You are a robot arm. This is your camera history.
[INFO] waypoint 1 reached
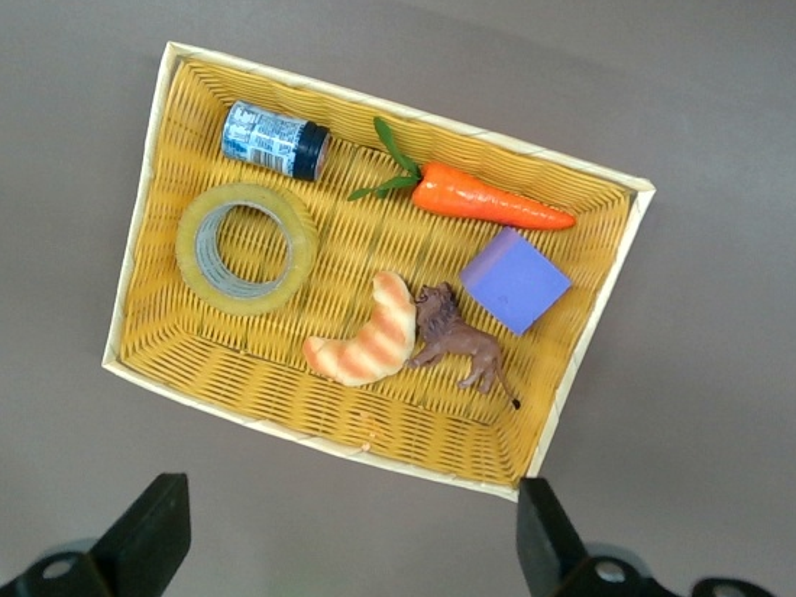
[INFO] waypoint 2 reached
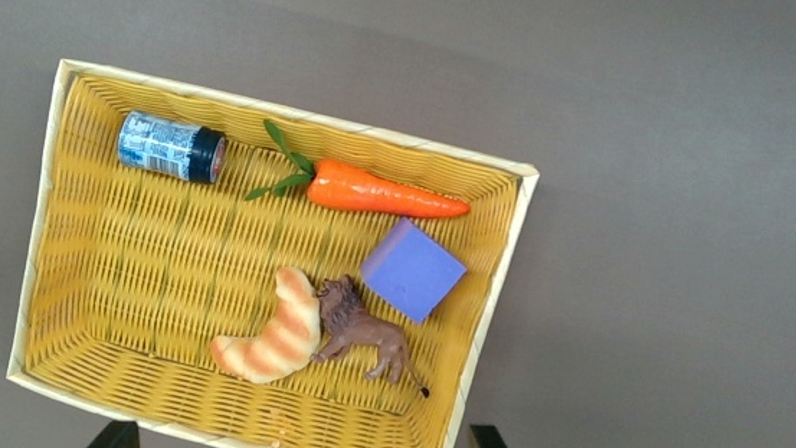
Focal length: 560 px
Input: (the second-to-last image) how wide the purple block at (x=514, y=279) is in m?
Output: 0.074 m.
